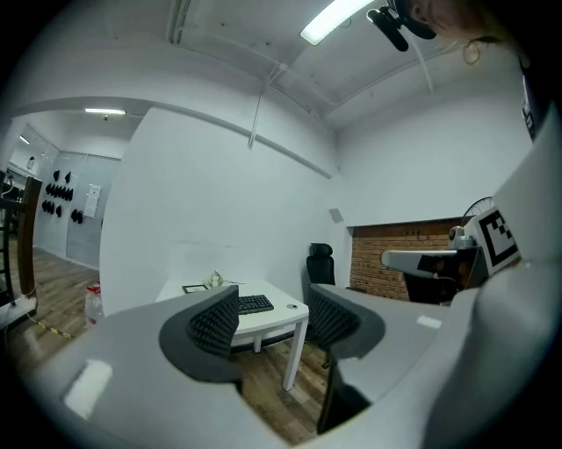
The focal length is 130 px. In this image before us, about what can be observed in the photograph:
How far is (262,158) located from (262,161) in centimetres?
4.0

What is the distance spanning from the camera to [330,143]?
1.926m

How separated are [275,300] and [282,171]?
121.7 centimetres

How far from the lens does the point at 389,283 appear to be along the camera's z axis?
1203mm

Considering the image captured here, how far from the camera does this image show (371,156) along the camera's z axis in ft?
5.001

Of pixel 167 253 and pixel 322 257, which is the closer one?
pixel 167 253

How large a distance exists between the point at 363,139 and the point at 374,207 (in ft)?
3.696

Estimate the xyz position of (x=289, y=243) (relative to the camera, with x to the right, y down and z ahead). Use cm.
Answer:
(10.1, 21.2, 133.9)

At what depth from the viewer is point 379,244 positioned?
1.409 m

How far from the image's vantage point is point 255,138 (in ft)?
3.976

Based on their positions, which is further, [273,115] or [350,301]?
[273,115]

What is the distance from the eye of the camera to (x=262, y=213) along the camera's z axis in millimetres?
1203

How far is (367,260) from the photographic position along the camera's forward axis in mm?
1490

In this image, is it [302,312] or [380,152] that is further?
[380,152]

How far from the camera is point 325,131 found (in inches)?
74.04

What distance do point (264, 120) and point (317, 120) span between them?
1.083 metres

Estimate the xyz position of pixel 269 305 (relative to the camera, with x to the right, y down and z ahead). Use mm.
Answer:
(-54, 440, 633)

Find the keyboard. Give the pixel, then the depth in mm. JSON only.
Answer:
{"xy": [255, 303], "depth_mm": 622}
